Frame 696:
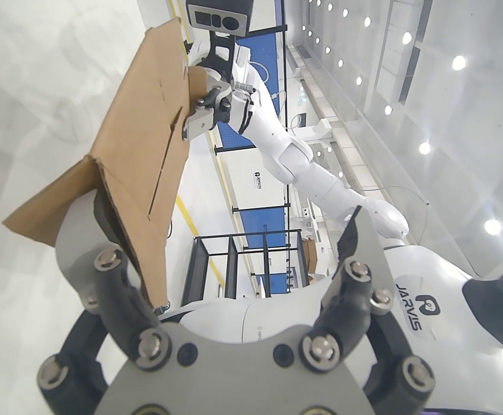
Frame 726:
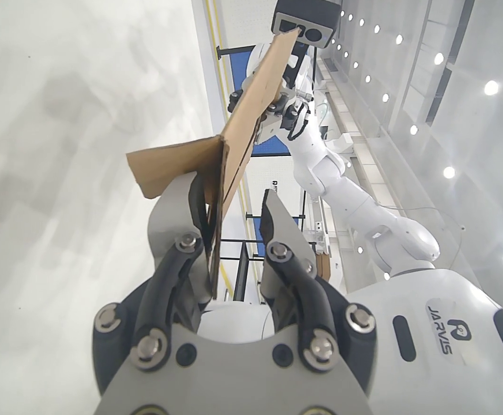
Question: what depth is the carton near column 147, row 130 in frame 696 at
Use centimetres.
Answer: 13.2 cm

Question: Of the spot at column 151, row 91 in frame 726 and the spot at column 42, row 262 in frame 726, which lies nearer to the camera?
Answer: The spot at column 42, row 262 in frame 726

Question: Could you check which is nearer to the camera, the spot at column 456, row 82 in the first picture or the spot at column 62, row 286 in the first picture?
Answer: The spot at column 62, row 286 in the first picture

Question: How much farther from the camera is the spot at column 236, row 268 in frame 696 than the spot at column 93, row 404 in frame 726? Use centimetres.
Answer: 200.2 cm

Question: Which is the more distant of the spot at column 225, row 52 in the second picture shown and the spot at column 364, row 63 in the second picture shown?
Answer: The spot at column 364, row 63 in the second picture shown

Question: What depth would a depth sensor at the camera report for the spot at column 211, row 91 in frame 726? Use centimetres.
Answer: 243.9 cm

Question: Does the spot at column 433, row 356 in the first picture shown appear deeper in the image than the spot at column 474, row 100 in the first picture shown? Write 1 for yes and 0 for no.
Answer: 0

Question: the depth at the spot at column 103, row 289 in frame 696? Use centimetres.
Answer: 6.7 cm

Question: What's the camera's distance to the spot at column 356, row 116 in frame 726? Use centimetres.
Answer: 597.8 cm

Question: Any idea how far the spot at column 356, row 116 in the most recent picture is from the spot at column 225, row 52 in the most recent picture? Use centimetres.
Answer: 463.0 cm

